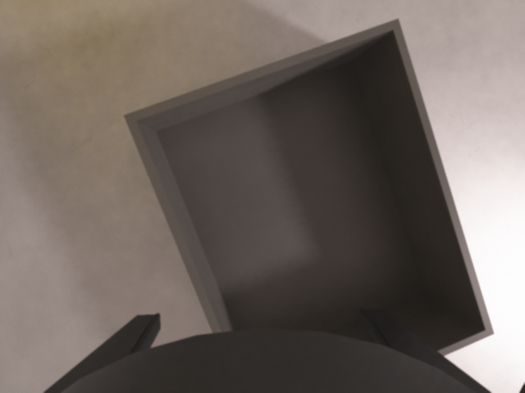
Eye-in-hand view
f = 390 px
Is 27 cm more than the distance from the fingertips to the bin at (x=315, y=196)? Yes
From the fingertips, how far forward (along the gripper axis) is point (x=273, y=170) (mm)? 135 mm
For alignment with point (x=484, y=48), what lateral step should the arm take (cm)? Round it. Right 16 cm
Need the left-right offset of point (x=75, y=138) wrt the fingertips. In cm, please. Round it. Left 11 cm
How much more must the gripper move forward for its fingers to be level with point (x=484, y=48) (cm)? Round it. 16 cm
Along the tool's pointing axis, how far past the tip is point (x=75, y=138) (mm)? 125 mm
